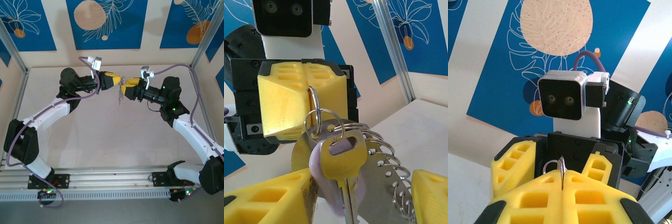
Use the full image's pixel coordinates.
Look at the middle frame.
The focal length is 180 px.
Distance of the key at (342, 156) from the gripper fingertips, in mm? The gap is 18 mm.
